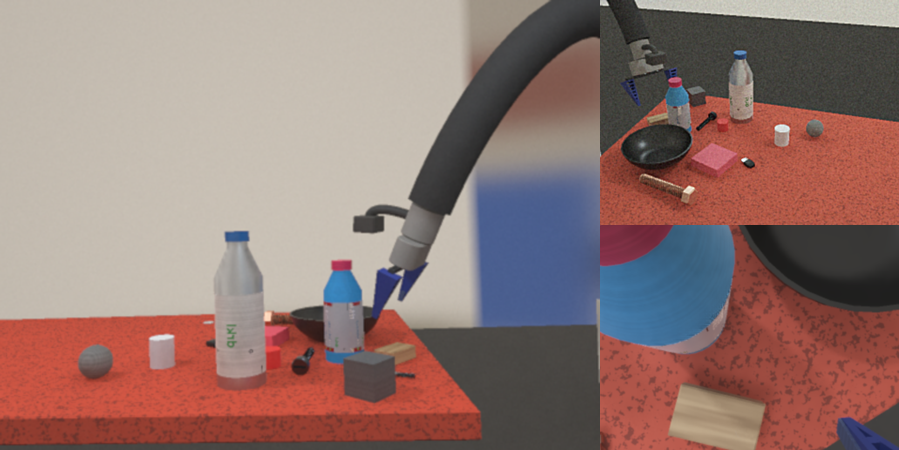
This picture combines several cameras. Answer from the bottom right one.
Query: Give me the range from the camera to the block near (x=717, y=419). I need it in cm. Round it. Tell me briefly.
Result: About 15cm from the camera.
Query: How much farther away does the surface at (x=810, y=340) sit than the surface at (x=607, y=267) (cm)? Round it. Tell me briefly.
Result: Roughly 13cm farther from the camera.
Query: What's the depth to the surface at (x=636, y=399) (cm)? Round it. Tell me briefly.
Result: About 16cm.
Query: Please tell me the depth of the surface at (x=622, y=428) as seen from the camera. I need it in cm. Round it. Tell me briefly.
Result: 16cm from the camera.
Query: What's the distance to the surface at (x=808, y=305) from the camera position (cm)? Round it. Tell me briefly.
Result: Estimated at 18cm.
